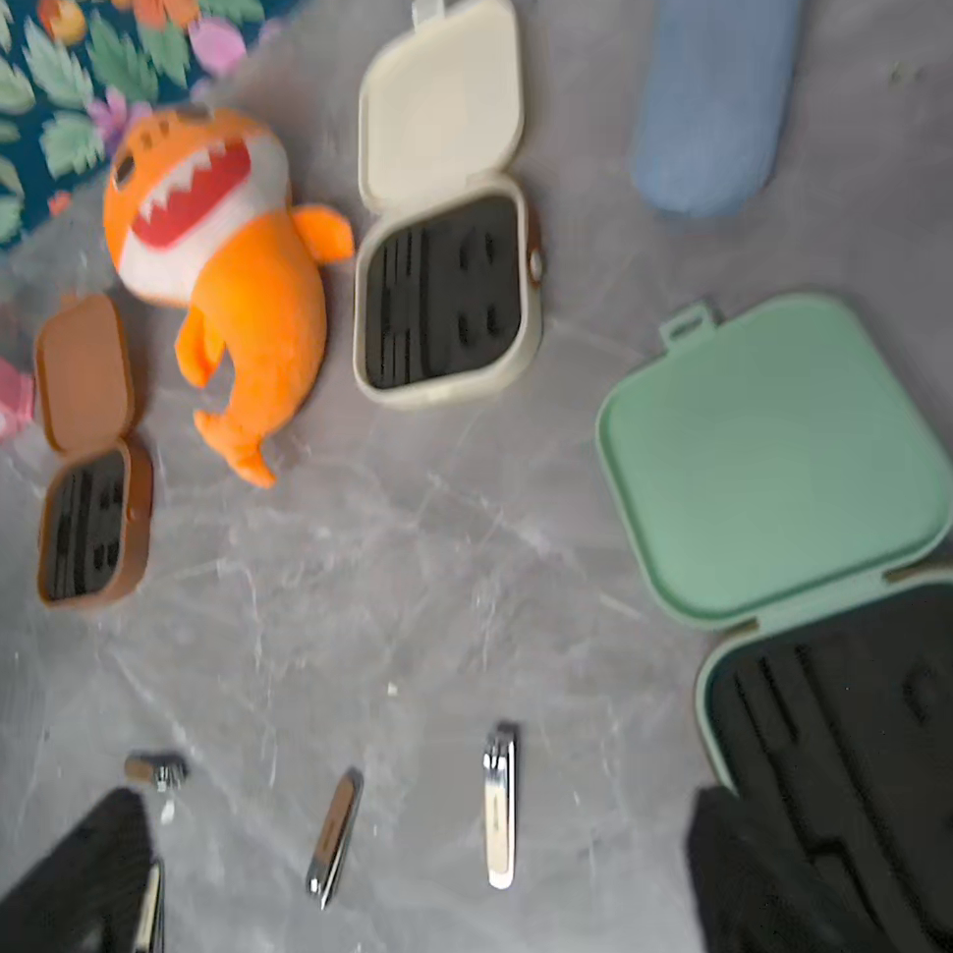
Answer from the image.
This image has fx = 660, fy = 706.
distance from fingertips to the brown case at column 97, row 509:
44 cm.
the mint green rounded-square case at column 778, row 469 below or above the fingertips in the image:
Above.
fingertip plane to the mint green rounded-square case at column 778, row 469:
16 cm.
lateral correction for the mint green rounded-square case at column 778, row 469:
Right.
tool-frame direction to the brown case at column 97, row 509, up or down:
Down.
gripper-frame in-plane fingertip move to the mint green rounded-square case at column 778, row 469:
Right 15 cm / down 3 cm.
